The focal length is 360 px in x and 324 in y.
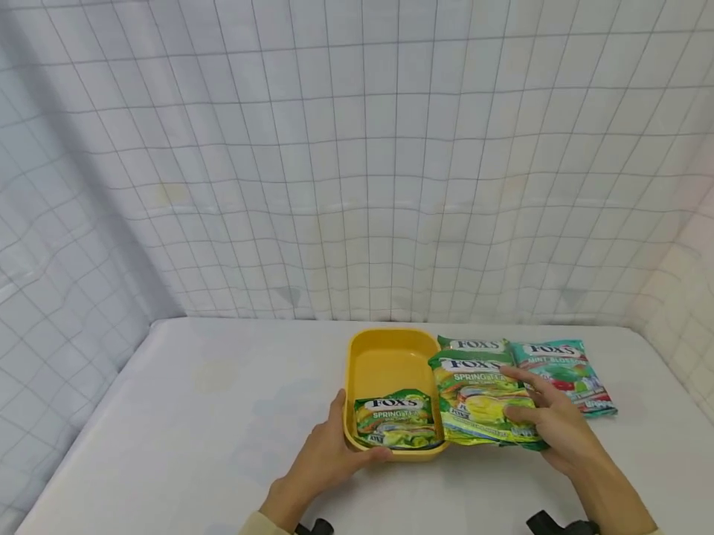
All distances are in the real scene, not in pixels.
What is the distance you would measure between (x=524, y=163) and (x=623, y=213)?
203 millimetres

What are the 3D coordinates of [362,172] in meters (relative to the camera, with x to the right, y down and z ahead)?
(0.009, -0.169, 0.574)

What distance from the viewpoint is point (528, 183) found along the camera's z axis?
575 millimetres

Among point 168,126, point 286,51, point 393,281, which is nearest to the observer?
point 286,51

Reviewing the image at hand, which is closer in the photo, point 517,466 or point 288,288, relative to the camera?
point 517,466

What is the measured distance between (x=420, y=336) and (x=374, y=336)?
87 mm

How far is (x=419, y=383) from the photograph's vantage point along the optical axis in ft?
2.087

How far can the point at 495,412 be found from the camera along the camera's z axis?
48.1cm

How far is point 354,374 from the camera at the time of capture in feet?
2.114

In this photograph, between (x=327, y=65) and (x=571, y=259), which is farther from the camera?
(x=571, y=259)

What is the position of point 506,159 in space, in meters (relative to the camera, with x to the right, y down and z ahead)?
(0.222, -0.178, 0.537)

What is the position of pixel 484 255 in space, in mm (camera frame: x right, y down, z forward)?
(227, -24, 644)

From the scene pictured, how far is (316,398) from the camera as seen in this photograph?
623mm

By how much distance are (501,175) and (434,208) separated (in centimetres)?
11.3

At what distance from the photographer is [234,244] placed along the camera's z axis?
2.172 ft

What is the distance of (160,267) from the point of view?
70.2cm

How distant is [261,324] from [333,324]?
15.9 cm

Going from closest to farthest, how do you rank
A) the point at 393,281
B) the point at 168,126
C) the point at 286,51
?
the point at 286,51 → the point at 168,126 → the point at 393,281

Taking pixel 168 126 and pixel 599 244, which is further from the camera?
pixel 599 244

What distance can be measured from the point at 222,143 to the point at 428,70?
0.318m

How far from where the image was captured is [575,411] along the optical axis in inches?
17.00

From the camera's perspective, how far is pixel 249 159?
552 mm

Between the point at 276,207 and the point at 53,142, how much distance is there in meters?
0.332
